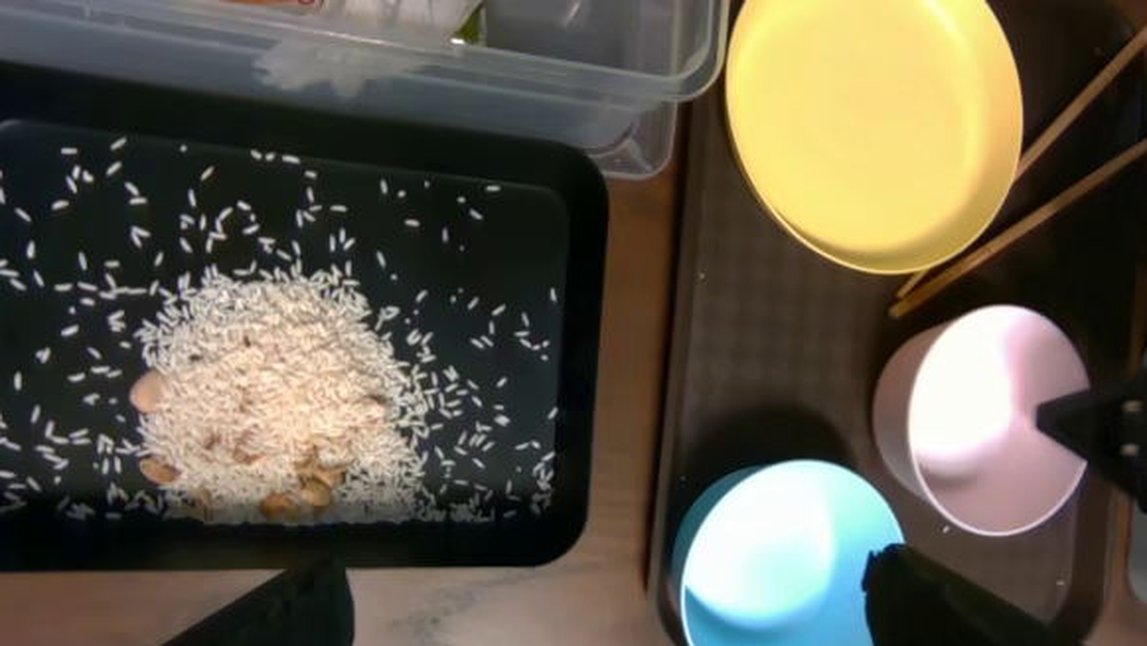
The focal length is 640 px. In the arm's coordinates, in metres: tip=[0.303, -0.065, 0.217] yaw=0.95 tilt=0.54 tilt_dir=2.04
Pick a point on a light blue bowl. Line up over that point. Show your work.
Light blue bowl: pixel (784, 530)
Going straight down, the gripper lands at: (477, 434)
Error right in the picture ~ 0.162 m
Error up in the picture ~ -0.054 m
Picture right, in the arm's axes = (cos(yaw), sin(yaw)) = (cos(0.95), sin(0.95)) = (0.582, 0.813)
Picture up, in the arm's axes = (-sin(yaw), cos(yaw)) = (-0.813, 0.582)
Move = error right * picture right + error up * picture up = 0.162 * (0.582, 0.813) + (-0.054) * (-0.813, 0.582) = (0.138, 0.100) m
Target = tip + move = (0.303, -0.065) + (0.138, 0.100) = (0.441, 0.035) m
Length of the move = sqrt(0.138**2 + 0.100**2) = 0.170 m
Lined up before the move (within 0.02 m)? 0.170 >= 0.02, so no
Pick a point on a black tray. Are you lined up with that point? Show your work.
Black tray: pixel (522, 253)
Going straight down, the gripper lands at: (477, 434)
Error right in the picture ~ 0.021 m
Error up in the picture ~ 0.089 m
Picture right, in the arm's axes = (cos(yaw), sin(yaw)) = (cos(0.95), sin(0.95)) = (0.582, 0.813)
Picture up, in the arm's axes = (-sin(yaw), cos(yaw)) = (-0.813, 0.582)
Move = error right * picture right + error up * picture up = 0.021 * (0.582, 0.813) + 0.089 * (-0.813, 0.582) = (-0.060, 0.069) m
Target = tip + move = (0.303, -0.065) + (-0.060, 0.069) = (0.243, 0.004) m
Length of the move = sqrt((-0.060)**2 + 0.069**2) = 0.091 m
Lined up (within 0.02 m)? 0.091 >= 0.02, so no
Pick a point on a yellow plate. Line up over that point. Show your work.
Yellow plate: pixel (871, 81)
Going straight down, the gripper lands at: (477, 434)
Error right in the picture ~ 0.218 m
Error up in the picture ~ 0.197 m
Picture right, in the arm's axes = (cos(yaw), sin(yaw)) = (cos(0.95), sin(0.95)) = (0.582, 0.813)
Picture up, in the arm's axes = (-sin(yaw), cos(yaw)) = (-0.813, 0.582)
Move = error right * picture right + error up * picture up = 0.218 * (0.582, 0.813) + 0.197 * (-0.813, 0.582) = (-0.033, 0.292) m
Target = tip + move = (0.303, -0.065) + (-0.033, 0.292) = (0.270, 0.227) m
Length of the move = sqrt((-0.033)**2 + 0.292**2) = 0.294 m
Lined up before the move (within 0.02 m)? 0.294 >= 0.02, so no
